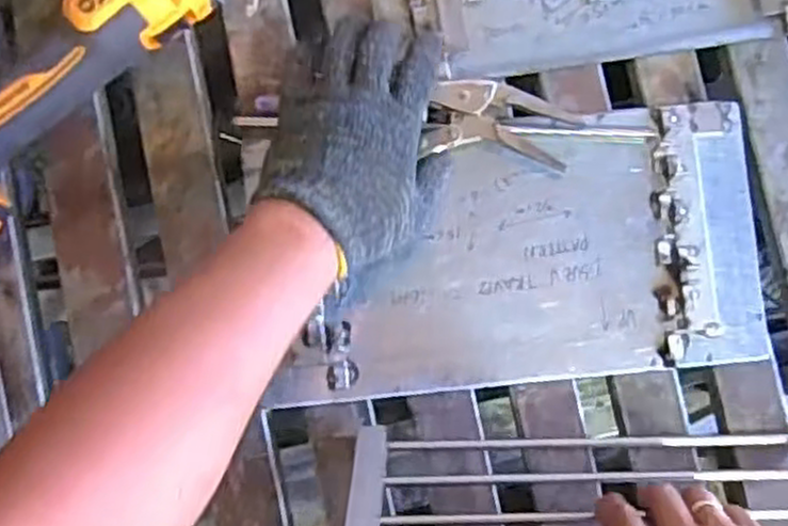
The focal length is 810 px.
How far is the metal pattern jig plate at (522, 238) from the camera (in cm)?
61.3
